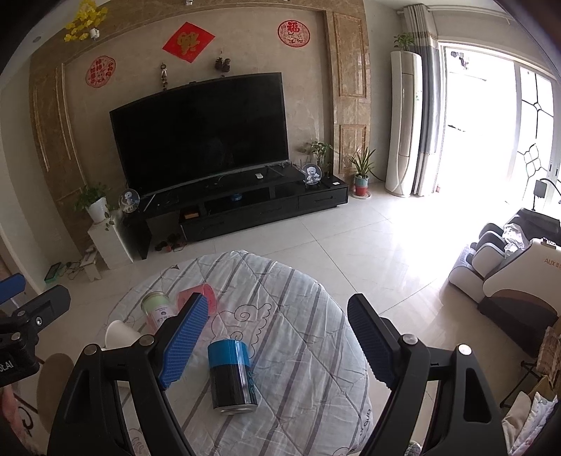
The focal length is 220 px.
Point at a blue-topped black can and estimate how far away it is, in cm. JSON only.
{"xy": [232, 388], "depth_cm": 23.9}
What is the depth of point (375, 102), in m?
1.880
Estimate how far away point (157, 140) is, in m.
1.390
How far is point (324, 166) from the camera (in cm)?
215.4
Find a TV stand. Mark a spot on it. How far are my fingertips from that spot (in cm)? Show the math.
Where the fingertips would meet: pixel (278, 299), depth ~ 12.9 cm
TV stand: pixel (238, 201), depth ~ 181.1 cm
Ahead = object depth - fingertip depth = 181.1 - 12.9 = 168.2 cm
Right of the fingertips ~ -32.6 cm
Down from the fingertips ~ -36.4 cm
Distance = sqrt(ahead**2 + right**2 + down**2) = sqrt(168.2**2 + (-32.6)**2 + (-36.4)**2) = 175.2 cm
